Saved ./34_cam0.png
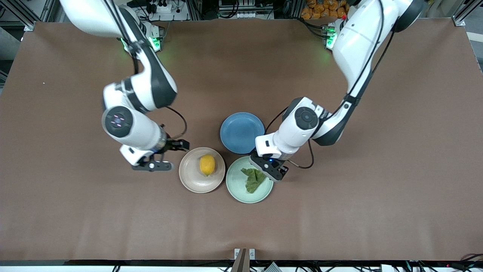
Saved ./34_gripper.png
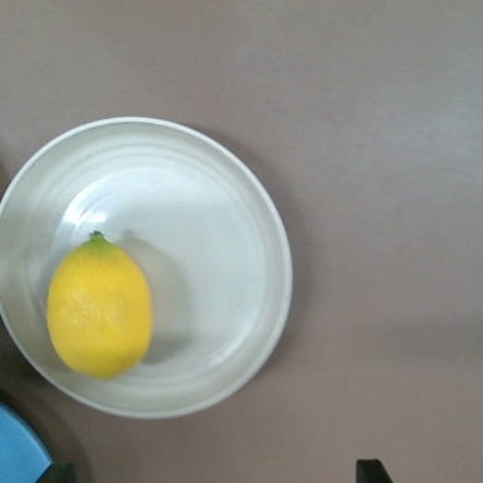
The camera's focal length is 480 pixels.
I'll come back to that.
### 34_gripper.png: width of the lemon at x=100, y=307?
Around 7.4 centimetres, I'd say.

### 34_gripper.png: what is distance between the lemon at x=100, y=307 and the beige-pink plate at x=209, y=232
Around 8.8 centimetres.

